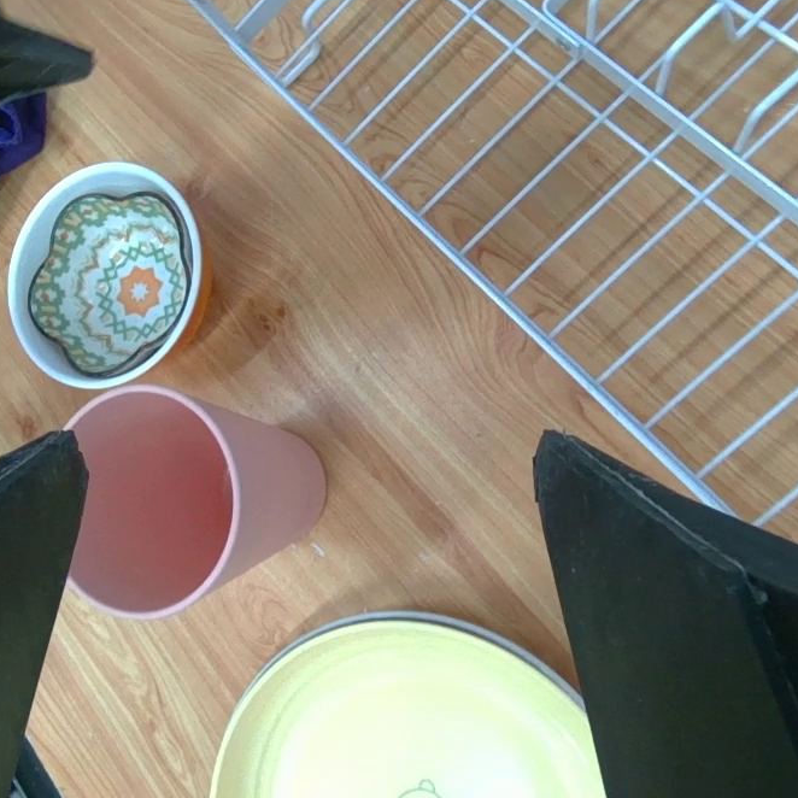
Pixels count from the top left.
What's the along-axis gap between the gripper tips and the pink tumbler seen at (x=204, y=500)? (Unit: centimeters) Around 11.4 cm to go.
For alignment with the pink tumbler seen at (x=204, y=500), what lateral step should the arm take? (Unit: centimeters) 5.3 cm to the left, more or less.
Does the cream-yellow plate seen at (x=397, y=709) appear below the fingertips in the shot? Yes.
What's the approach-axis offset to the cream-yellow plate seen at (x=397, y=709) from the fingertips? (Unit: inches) Around 0.9 in forward.
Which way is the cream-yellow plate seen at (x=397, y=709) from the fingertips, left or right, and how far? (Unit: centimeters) Should be 4.1 cm to the right.
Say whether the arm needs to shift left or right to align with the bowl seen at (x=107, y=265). The answer is left.
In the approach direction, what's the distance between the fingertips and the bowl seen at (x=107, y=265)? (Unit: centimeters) About 24.1 cm along the axis.
